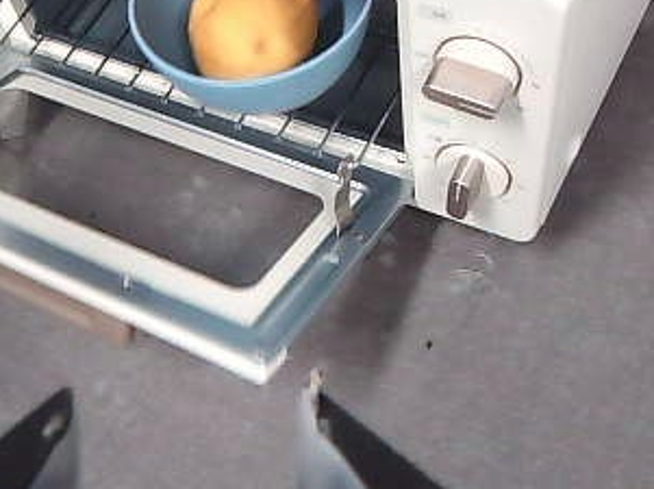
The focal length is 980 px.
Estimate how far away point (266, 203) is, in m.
0.583
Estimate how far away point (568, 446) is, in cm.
47.1
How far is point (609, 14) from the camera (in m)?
0.445
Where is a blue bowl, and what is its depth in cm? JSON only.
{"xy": [329, 66], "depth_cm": 45.5}
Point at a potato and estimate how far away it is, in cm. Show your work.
Pixel: (255, 9)
Edge pixels: (190, 10), (318, 10)
Span in pixels = 318 - 190 = 128 px
True span ≈ 6.3 cm
Distance from the camera = focal length · true span / span in pixels = 980 · 6.3 / 128 = 48.2 cm
